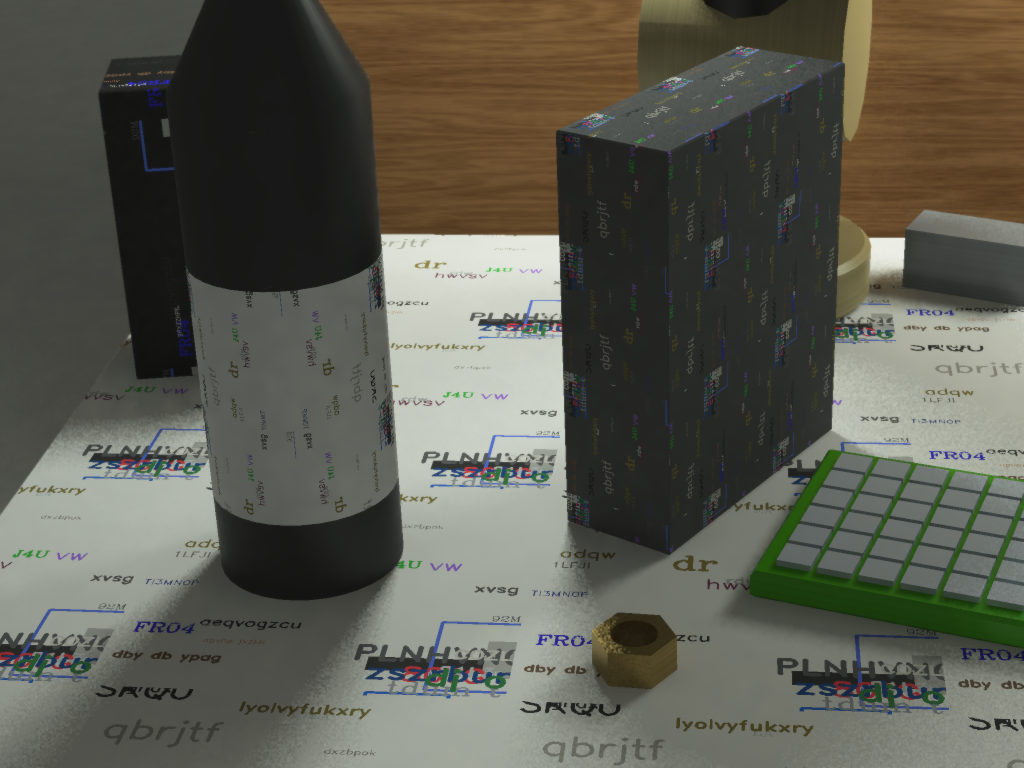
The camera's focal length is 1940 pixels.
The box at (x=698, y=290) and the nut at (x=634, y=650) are 17.1 centimeters apart.
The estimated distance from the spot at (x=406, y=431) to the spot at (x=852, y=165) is 66.3 centimeters.
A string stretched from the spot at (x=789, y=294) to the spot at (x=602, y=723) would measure 26.0 centimeters.
